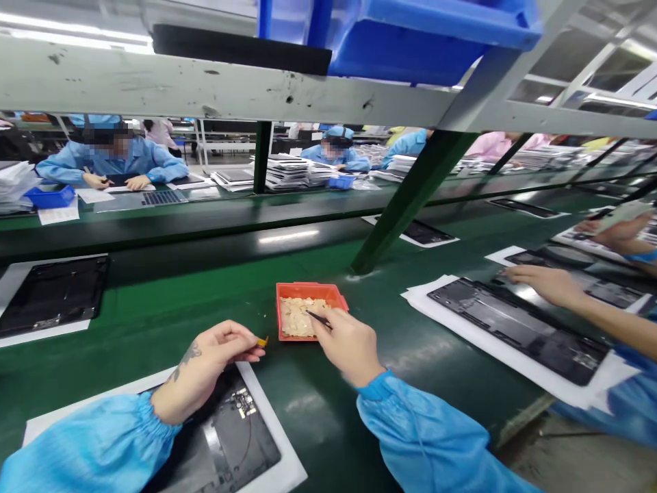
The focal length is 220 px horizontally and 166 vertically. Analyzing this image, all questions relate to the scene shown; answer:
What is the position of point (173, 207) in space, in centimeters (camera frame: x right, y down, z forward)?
(-63.8, -21.9, 76.9)

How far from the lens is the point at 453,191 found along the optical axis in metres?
2.29

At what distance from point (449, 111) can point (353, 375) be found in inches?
19.02

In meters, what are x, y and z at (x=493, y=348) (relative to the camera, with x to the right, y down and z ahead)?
(0.276, 0.240, 0.494)

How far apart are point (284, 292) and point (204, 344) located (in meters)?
0.23

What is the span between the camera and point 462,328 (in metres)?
0.52

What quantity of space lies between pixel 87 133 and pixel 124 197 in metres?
0.38

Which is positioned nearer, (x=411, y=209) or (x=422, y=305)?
(x=411, y=209)

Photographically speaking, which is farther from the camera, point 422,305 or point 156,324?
point 422,305

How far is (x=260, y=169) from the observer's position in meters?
0.89

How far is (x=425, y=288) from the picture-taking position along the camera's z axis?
24.27 inches

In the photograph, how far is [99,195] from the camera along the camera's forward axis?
70.3cm

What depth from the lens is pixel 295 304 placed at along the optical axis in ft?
1.50

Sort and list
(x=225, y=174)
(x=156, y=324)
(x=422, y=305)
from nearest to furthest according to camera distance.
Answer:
(x=156, y=324) → (x=422, y=305) → (x=225, y=174)

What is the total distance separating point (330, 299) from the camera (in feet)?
1.61

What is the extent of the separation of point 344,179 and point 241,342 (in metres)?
1.25

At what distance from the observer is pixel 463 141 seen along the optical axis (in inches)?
14.84

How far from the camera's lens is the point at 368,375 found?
11.51 inches

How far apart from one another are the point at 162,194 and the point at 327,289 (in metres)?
0.93

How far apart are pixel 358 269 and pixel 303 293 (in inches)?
6.92

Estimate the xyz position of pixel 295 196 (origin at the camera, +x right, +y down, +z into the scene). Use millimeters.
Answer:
(-185, -375, 1221)

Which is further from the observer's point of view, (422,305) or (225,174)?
(225,174)

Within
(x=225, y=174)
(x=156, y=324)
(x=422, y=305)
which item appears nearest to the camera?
(x=156, y=324)
